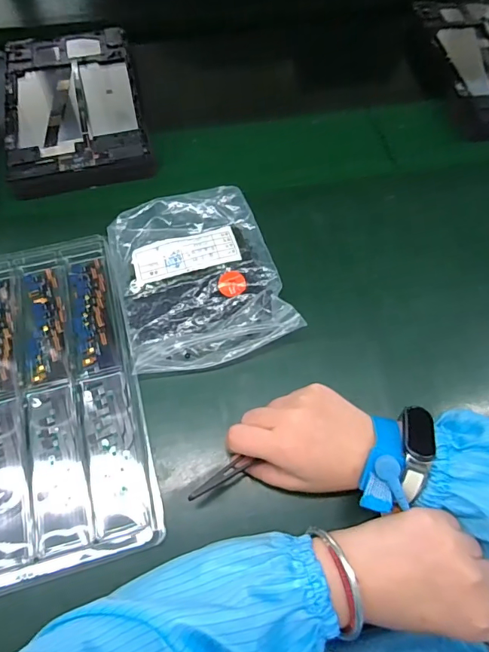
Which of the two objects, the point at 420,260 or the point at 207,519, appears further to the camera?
the point at 420,260

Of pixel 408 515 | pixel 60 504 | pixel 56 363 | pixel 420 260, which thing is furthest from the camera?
pixel 420 260

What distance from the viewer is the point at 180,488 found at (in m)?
0.328

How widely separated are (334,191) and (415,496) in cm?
30.2

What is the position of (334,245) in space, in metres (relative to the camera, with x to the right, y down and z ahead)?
(0.089, -0.082, 0.423)

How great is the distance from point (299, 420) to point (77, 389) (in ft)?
0.600

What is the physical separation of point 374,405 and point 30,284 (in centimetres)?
32.8

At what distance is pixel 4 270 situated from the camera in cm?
40.0

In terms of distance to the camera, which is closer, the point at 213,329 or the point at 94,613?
the point at 94,613

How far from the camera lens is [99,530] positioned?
0.311m

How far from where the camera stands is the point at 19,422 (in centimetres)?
33.5

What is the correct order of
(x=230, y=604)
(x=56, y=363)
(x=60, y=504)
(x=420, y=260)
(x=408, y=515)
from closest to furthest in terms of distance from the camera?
1. (x=230, y=604)
2. (x=408, y=515)
3. (x=60, y=504)
4. (x=56, y=363)
5. (x=420, y=260)

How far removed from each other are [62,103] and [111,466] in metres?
0.410

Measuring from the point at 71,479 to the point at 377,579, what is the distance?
8.73 inches

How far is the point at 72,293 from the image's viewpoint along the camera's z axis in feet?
1.284

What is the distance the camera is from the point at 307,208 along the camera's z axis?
444mm

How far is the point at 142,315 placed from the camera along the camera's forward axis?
38.0 cm

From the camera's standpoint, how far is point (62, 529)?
1.026 ft

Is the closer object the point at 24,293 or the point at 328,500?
the point at 328,500

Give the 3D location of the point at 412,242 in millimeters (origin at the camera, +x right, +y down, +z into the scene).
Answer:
(167, -85, 428)

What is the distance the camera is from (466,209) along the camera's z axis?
443 mm

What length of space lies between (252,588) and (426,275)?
1.012 feet

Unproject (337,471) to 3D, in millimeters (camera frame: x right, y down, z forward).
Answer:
(64, 99, 299)
